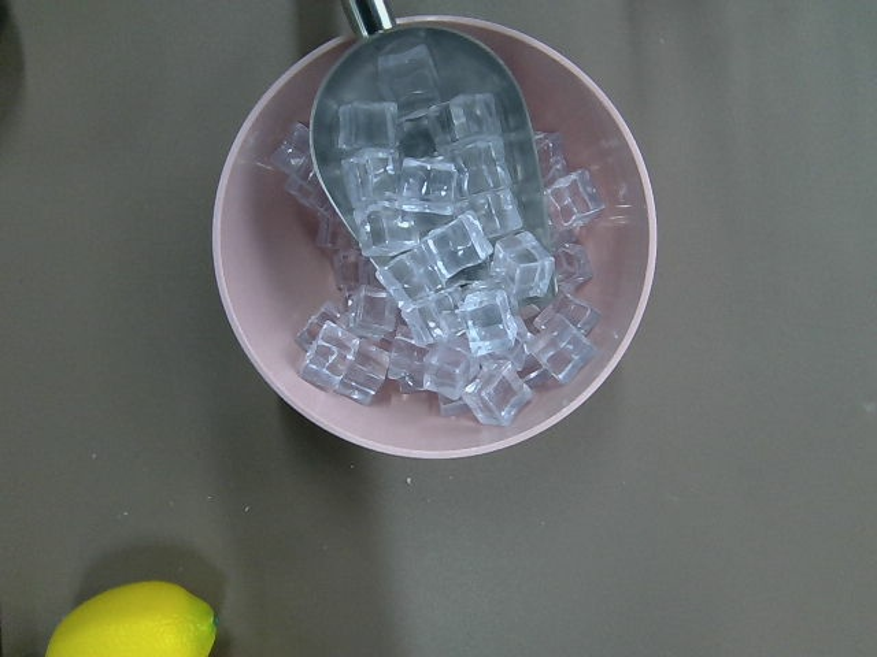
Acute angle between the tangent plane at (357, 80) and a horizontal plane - 47°
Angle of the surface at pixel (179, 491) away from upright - 90°
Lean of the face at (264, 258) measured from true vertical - 16°
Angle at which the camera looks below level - 89°
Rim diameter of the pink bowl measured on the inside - 19.2 centimetres
